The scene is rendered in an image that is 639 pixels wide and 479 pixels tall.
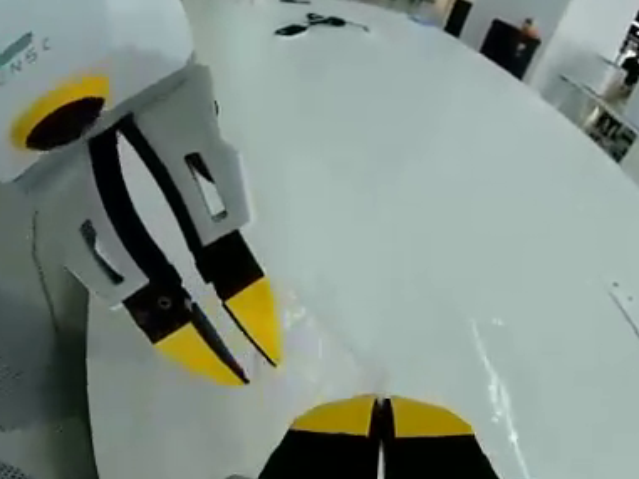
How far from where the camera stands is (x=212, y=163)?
0.122 m

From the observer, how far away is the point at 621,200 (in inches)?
23.21

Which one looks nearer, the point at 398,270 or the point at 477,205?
the point at 398,270

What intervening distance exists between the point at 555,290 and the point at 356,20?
1.116 meters

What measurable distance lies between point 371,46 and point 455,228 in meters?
0.702

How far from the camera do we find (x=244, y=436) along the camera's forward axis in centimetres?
19.8

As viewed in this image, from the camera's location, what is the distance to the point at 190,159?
0.120 metres

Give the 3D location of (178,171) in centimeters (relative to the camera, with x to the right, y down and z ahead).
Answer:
(-5.2, -2.4, 11.9)

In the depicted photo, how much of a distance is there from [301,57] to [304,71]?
0.082 metres

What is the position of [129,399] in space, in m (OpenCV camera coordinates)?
(-0.131, 0.106, 0.195)

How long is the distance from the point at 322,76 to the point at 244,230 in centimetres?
42.1

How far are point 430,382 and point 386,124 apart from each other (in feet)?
1.318

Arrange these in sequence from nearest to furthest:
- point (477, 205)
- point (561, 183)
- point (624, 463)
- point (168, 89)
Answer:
point (168, 89) → point (624, 463) → point (477, 205) → point (561, 183)

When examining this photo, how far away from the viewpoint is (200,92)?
0.110 meters

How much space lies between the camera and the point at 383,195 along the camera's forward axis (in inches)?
15.53

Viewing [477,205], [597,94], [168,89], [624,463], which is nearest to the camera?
[168,89]

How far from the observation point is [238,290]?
147mm

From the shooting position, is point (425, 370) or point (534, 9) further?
point (534, 9)

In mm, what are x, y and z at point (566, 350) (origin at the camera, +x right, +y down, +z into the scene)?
(246, 119, 283)

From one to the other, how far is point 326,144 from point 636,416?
0.505 m

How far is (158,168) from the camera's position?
4.66 inches

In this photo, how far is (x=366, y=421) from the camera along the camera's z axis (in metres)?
0.091

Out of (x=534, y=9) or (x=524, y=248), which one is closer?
(x=524, y=248)
